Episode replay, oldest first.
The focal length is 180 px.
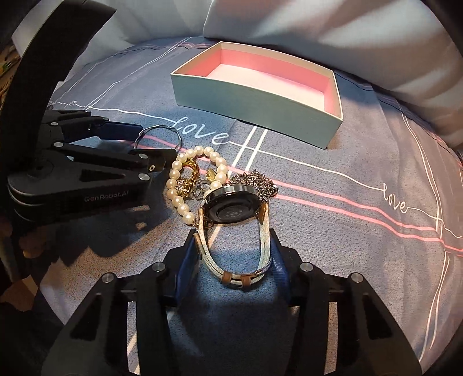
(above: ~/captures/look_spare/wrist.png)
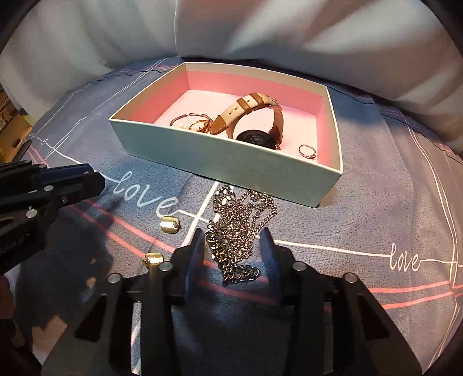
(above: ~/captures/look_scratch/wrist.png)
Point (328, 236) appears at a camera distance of 4.6 inches.
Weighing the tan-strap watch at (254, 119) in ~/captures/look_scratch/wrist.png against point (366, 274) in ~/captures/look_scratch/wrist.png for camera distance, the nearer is point (366, 274) in ~/captures/look_scratch/wrist.png.
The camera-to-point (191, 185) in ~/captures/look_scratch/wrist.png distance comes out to 5.8 inches.
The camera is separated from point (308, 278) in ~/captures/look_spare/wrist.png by 2.5 inches.
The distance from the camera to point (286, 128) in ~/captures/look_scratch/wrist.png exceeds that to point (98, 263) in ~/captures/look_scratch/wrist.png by 3.6 inches.
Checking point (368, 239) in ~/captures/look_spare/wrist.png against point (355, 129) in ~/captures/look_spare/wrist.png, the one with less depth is point (368, 239) in ~/captures/look_spare/wrist.png.
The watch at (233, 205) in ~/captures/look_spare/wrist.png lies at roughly 4.5 inches from the camera.
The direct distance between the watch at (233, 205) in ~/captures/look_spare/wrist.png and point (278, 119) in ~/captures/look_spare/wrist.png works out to 4.6 inches.
